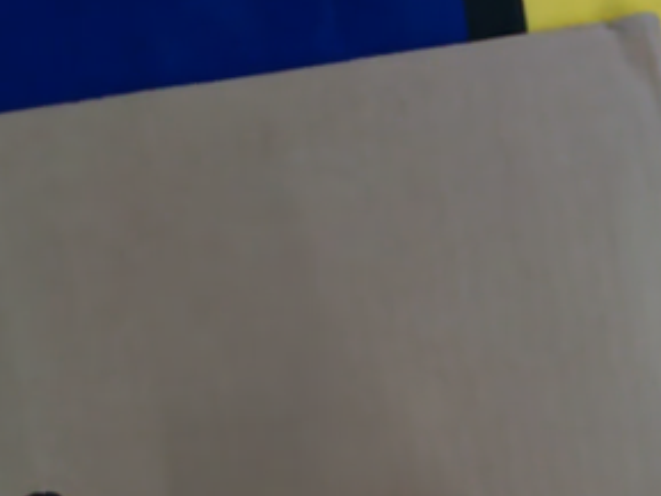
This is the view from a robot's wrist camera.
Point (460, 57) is 0.0cm above the work surface.
